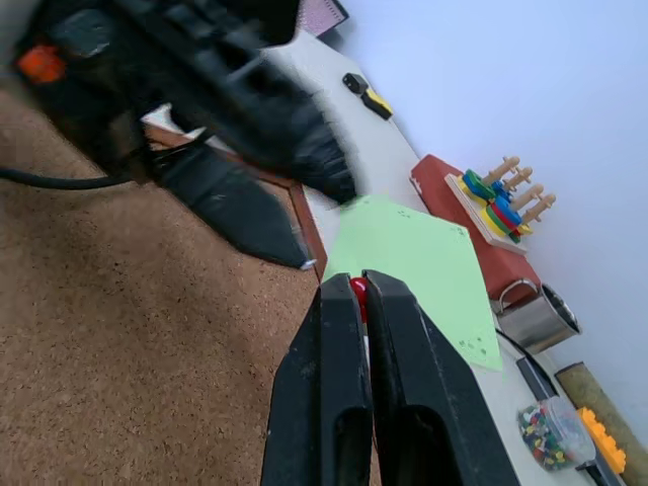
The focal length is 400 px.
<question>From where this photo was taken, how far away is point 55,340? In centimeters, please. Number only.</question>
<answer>15.7</answer>
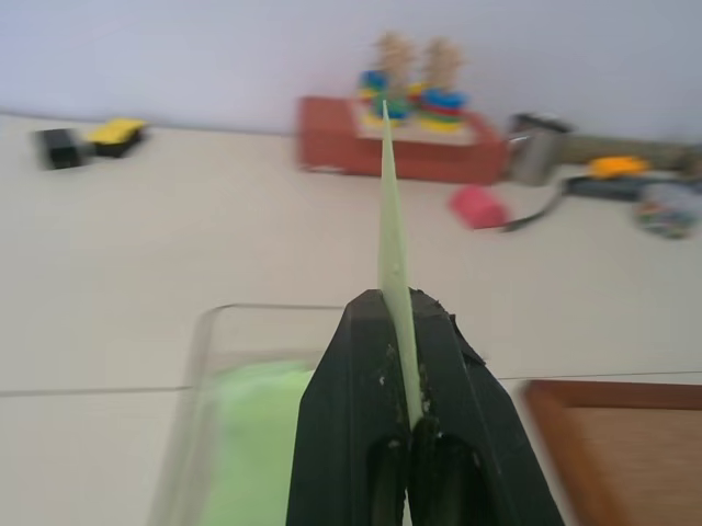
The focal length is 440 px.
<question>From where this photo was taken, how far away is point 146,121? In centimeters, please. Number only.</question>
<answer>55.4</answer>
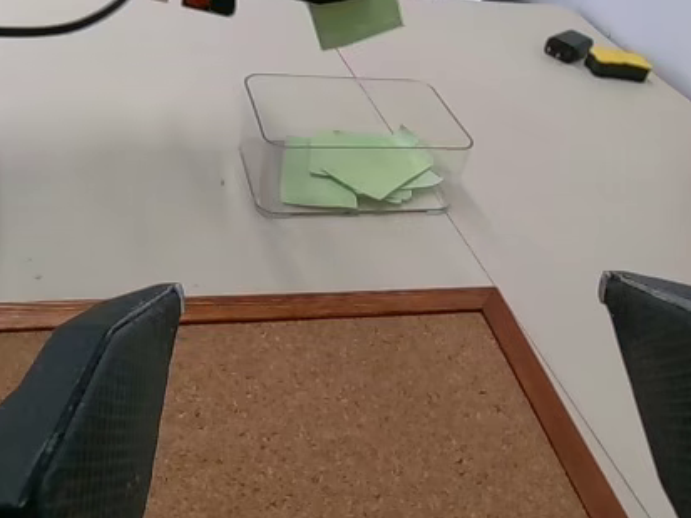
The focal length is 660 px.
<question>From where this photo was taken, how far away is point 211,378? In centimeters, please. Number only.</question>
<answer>32.4</answer>
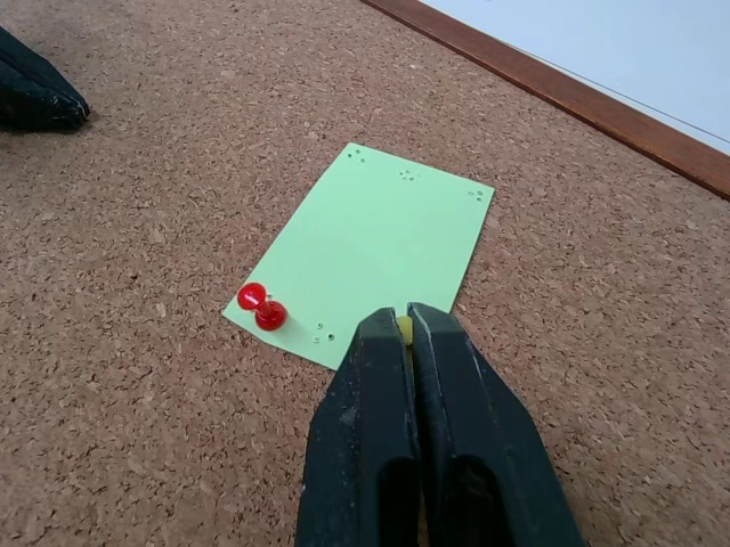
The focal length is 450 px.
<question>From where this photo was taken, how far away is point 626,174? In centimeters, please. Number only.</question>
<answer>14.4</answer>
